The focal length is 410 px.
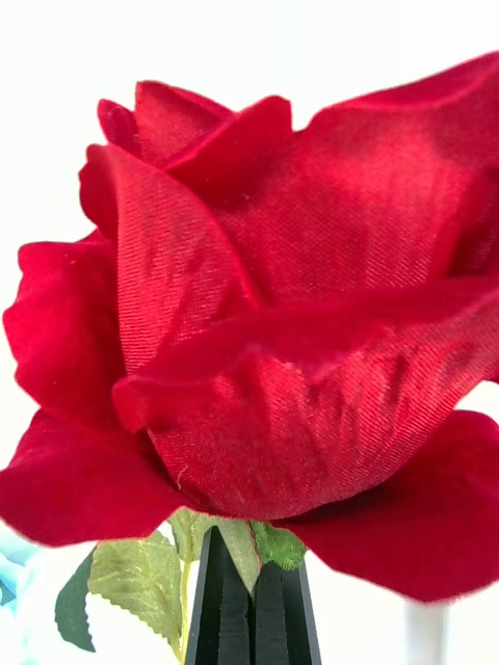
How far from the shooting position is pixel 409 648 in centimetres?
25.1

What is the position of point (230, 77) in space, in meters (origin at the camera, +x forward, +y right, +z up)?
(0.198, -0.007, 0.126)

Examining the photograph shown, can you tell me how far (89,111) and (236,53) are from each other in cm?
7.6

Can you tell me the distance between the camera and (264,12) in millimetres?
194

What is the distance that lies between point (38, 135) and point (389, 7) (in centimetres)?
18.3

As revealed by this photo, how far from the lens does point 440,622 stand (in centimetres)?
24.9

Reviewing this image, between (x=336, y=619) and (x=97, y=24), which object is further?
(x=336, y=619)

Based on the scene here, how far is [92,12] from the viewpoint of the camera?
188 millimetres

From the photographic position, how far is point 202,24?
193mm

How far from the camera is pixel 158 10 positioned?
19.1 cm

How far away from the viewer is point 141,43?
193mm

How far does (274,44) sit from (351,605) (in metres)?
0.31

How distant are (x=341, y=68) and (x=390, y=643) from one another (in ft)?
1.08

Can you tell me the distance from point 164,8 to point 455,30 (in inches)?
5.66

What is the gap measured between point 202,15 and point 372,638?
35.8 cm

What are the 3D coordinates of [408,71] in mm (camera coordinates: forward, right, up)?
(203, 82, 132)

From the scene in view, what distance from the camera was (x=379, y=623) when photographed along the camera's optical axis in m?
0.25

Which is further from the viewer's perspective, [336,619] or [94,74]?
[336,619]

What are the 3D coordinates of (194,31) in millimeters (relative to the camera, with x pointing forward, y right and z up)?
(194, -24, 145)

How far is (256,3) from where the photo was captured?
7.60 inches
